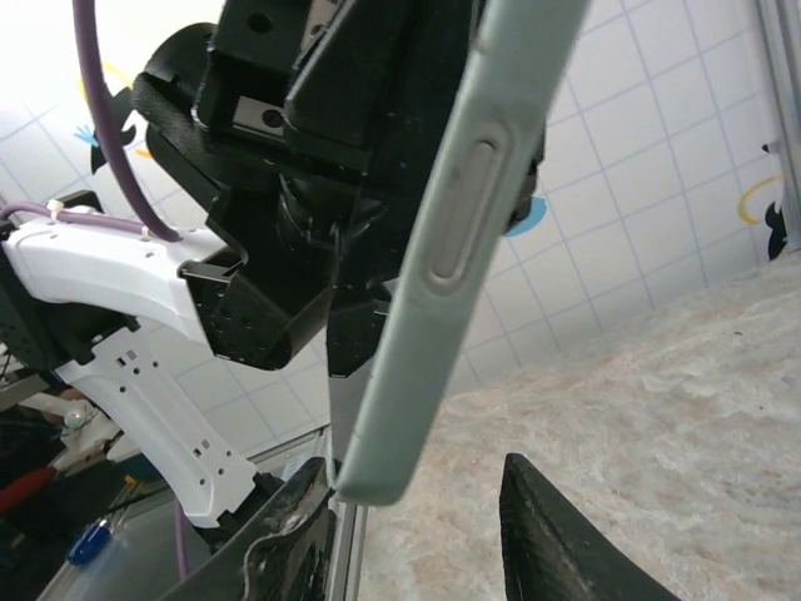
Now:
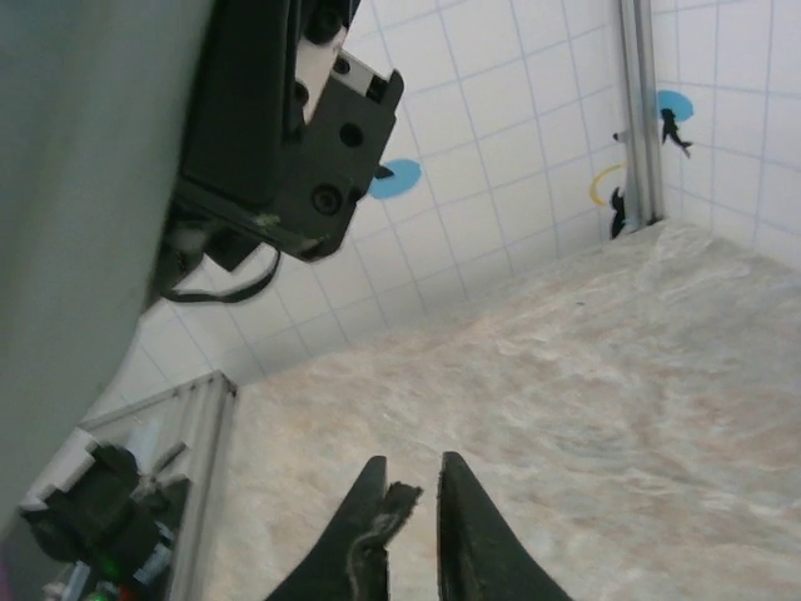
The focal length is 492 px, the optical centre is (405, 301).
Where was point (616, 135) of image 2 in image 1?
[766, 147]
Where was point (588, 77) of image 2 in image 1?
[726, 89]
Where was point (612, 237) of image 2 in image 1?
[771, 257]
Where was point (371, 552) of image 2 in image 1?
on the gripper
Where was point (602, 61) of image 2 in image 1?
[742, 71]
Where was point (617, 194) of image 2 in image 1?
[773, 210]
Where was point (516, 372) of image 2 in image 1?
[667, 410]
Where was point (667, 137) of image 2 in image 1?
out of view
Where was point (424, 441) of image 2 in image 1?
[569, 483]
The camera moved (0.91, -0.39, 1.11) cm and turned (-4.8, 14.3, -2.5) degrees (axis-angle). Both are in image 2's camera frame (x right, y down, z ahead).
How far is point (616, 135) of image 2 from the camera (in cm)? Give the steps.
Same point in image 1: (766, 147)
Lens distortion: small
Without the rotation = (766, 147) rotated by (4.8, -14.3, 2.5) degrees = (616, 136)
Shift in y = 136 - 135 = 1 px, too small to triangulate
Estimated depth ≈ 73.8 cm
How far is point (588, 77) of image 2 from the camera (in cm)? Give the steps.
Same point in image 1: (726, 89)
Lens distortion: small
Without the rotation = (726, 89) rotated by (4.8, -14.3, 2.5) degrees = (589, 78)
Shift in x = 589 - 588 = 1 px, too small to triangulate
Estimated depth ≈ 68.8 cm
